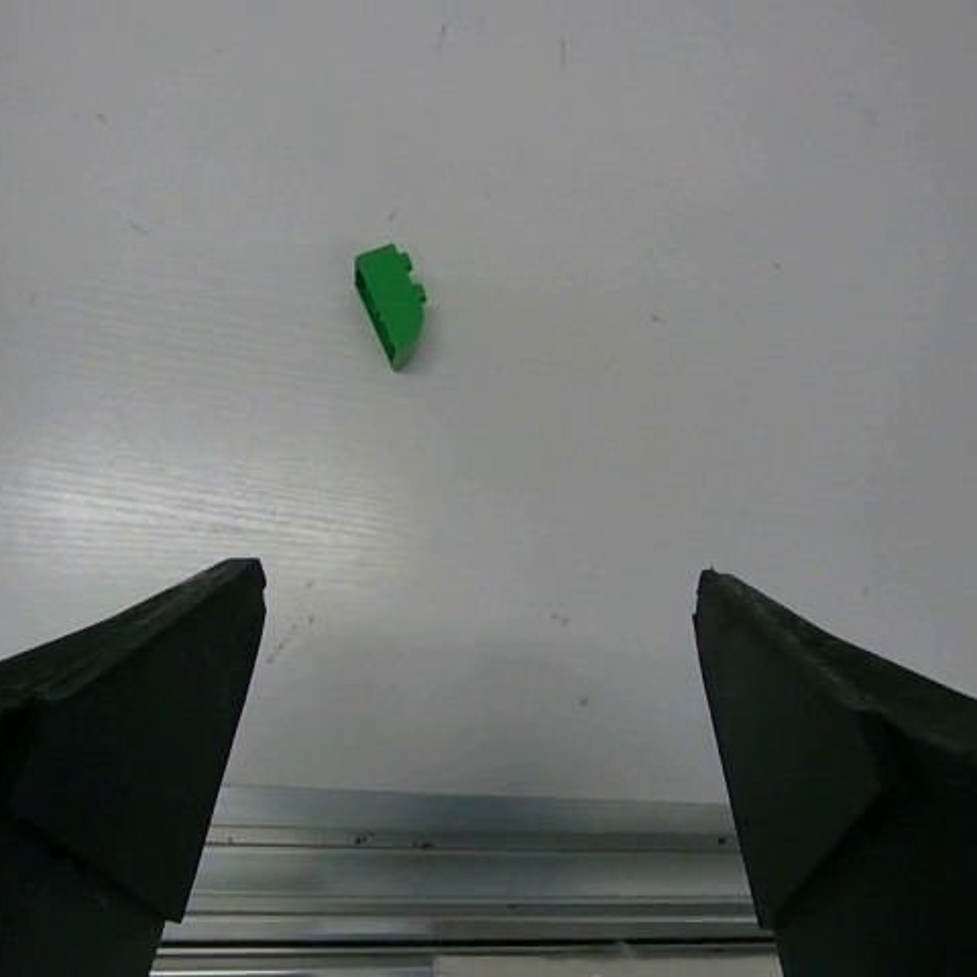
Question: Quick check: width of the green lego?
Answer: roughly 0.027 meters

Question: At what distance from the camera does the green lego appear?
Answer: roughly 0.354 meters

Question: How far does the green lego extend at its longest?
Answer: roughly 0.046 meters

